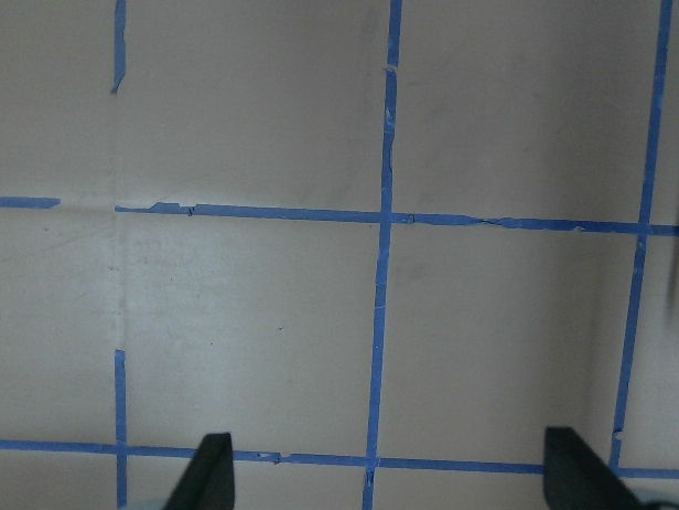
* **the spot at pixel 10,307 distance to camera (inches):** 19.4
* **estimated depth of the spot at pixel 438,191 (inches):** 18.4
* **distance camera to the spot at pixel 633,326 (inches):** 18.9
* **camera-to-spot at pixel 42,165 distance (inches):** 18.7
* **depth of the spot at pixel 613,444 (inches):** 19.5
* **viewer distance to the spot at pixel 354,16 (inches):** 17.8
* **distance from camera to the spot at pixel 40,23 (inches):** 18.1
